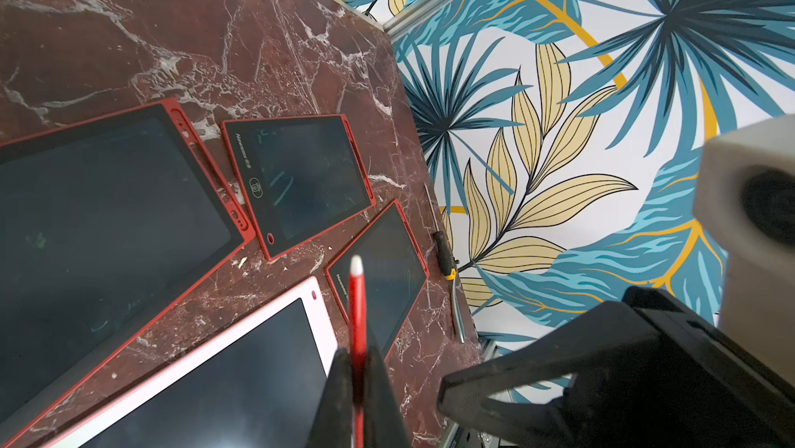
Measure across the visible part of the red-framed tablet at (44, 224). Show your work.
Actual size ≈ 14.9 cm
Edges: (21, 138), (86, 378)
Apparent size = √((86 - 21)² + (378 - 138)²) = 249 px
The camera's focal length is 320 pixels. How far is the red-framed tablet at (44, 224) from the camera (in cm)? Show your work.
Distance = focal length · actual size / apparent size = 320 · 14.9 / 249 = 19.1 cm
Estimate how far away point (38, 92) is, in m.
0.223
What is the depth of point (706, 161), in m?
0.089
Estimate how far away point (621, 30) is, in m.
0.566
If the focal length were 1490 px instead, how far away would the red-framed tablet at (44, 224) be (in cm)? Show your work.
Distance = focal length · actual size / apparent size = 1490 · 14.9 / 249 = 89.2 cm
